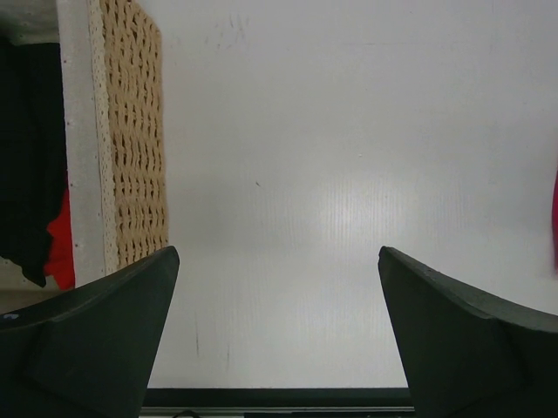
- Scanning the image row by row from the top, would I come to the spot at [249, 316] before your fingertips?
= no
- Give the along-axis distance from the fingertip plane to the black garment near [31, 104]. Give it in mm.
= 247
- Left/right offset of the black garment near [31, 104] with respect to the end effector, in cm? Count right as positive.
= -27.2
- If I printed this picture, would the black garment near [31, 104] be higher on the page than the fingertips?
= yes
